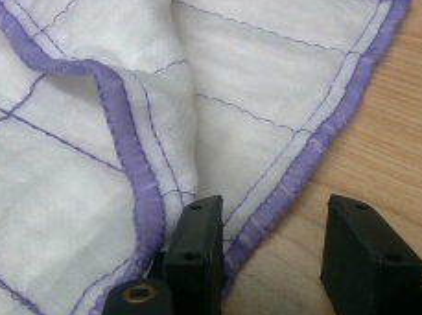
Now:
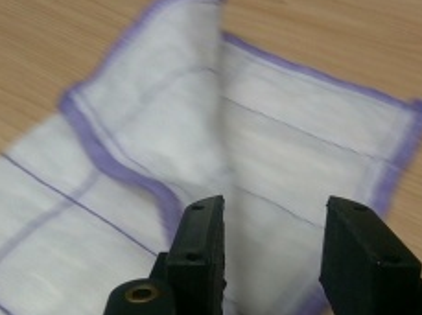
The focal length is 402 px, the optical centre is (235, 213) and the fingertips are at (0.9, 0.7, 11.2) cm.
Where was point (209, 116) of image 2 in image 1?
[158, 6]
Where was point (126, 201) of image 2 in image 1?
[70, 109]
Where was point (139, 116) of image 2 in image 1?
[76, 8]
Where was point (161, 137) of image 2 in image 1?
[102, 28]
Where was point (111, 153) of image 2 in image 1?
[45, 50]
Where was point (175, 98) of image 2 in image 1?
out of view
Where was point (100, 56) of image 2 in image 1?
out of view
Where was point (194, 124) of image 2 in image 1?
[141, 12]
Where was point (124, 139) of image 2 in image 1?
[60, 33]
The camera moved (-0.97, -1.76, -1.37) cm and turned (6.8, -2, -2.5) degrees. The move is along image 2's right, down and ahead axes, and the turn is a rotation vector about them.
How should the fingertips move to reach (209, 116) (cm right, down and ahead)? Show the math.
In image 1: (158, 6)
Lens distortion: small
With the camera's turn undone = (158, 6) rotated by (-6.8, 2, 2.5) degrees = (184, 61)
Shift in y = 61 - 116 = -55 px
Pixels from centre = 61 - 213 = -152 px
Depth = (focal length * move down - pixels from centre * move ahead) / shift = (402 * (-1.76) - (-152) * (-1.37)) / (-55) = (-707.52 - 208.24) / (-55) = -915.76 / (-55) = 16.7 cm
Right of the camera = (x - centre x) * depth / focal length = (209 - 235) * 16.7 / 402 = -1.1 cm
Down from the camera = (y - centre y) * depth / focal length = (116 - 213) * 16.7 / 402 = -4.0 cm
Offset = (right, down, depth) - fingertips = (-1.1, -4.0, 16.7) - (0.9, 0.7, 11.2) = (-2.0, -4.7, 5.5) cm
Between the fingers? no
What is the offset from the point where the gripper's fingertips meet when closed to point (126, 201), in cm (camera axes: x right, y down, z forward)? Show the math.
In image 1: (70, 109)
Lens distortion: small
With the camera's turn undone = (70, 109) rotated by (-6.8, 2, 2.5) degrees = (93, 153)
Shift in y = 153 - 201 = -48 px
Pixels from centre = 153 - 213 = -60 px
Depth = (focal length * move down - pixels from centre * move ahead) / shift = (402 * (-1.76) - (-60) * (-1.37)) / (-48) = (-707.52 - 82.2) / (-48) = -789.72 / (-48) = 16.5 cm
Right of the camera = (x - centre x) * depth / focal length = (126 - 235) * 16.5 / 402 = -4.5 cm
Down from the camera = (y - centre y) * depth / focal length = (201 - 213) * 16.5 / 402 = -0.5 cm
Offset = (right, down, depth) - fingertips = (-4.5, -0.5, 16.5) - (0.9, 0.7, 11.2) = (-5.4, -1.2, 5.3) cm
Between the fingers? no
